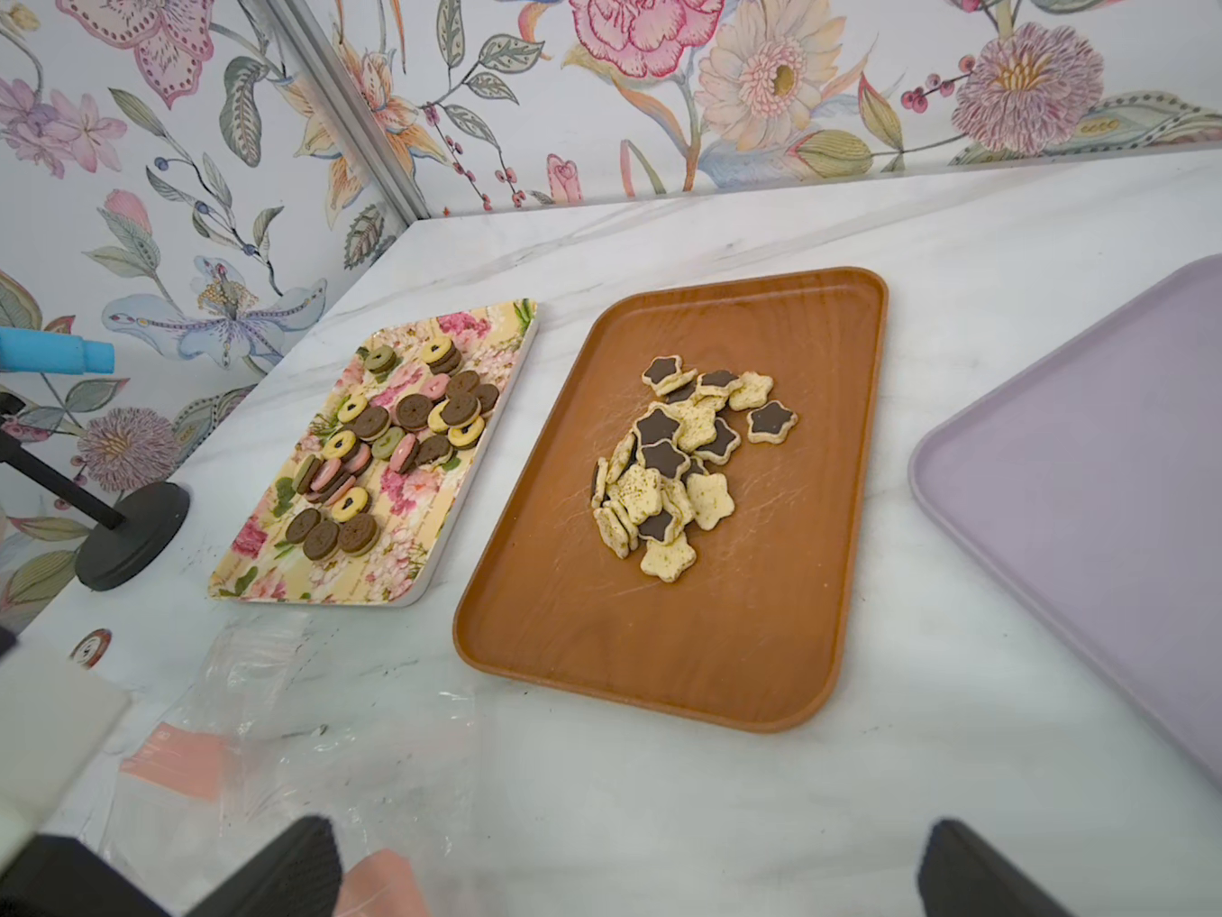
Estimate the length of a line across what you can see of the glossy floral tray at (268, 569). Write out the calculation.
True size ≈ 29.7 cm
Opposite edges: (303, 603), (498, 304)
Size in the image = √((498 − 303)² + (603 − 304)²) = 357 px
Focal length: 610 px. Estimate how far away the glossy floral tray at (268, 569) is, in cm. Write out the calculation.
Distance = focal length × true size / size in the image = 610 × 29.7 / 357 = 50.7 cm
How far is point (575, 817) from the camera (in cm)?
28.4
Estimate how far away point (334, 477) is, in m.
0.481
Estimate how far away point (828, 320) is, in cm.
41.3
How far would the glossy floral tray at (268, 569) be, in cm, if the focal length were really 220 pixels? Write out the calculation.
Distance = focal length × true size / size in the image = 220 × 29.7 / 357 = 18.3 cm
